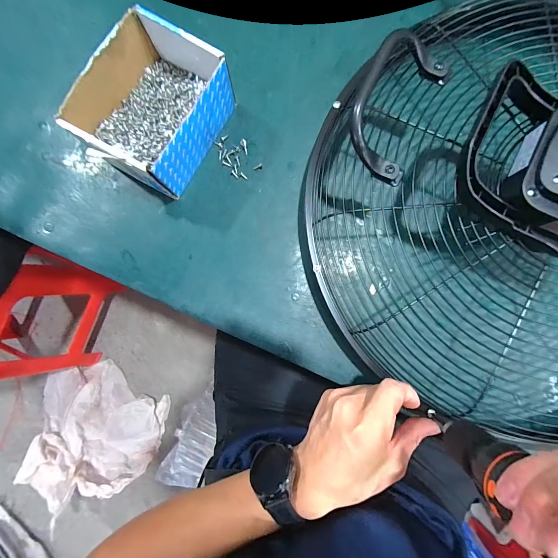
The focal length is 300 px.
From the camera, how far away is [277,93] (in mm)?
346

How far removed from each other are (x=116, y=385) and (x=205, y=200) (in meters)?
0.99

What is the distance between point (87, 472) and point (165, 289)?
105.6cm

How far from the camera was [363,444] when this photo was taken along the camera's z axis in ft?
0.76

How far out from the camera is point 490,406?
31.2 centimetres

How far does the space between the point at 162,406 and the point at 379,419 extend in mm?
1032

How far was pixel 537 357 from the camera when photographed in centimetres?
31.0

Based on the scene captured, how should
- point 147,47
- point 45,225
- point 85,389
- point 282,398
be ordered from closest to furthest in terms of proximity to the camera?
point 147,47
point 45,225
point 282,398
point 85,389

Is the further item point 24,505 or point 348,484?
point 24,505

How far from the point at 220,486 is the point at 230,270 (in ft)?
0.70

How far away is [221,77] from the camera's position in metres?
0.28

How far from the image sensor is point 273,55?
34.7 cm

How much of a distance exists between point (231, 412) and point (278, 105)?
16.56 inches

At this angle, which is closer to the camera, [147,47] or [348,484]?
[348,484]

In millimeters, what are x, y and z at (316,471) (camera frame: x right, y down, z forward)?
(31, 163, 257)

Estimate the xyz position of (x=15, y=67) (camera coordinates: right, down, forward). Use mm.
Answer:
(-318, -255, 356)

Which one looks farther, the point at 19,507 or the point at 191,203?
the point at 19,507

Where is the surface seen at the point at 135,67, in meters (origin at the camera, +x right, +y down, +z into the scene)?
(-0.151, -0.223, 0.311)

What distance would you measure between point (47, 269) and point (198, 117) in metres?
0.74

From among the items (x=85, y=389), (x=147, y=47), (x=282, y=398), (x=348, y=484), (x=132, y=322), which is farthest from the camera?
(x=132, y=322)

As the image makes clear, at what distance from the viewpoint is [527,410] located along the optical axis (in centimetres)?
30.8

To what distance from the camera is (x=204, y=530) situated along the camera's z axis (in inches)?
10.80

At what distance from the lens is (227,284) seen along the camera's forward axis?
33.7 cm
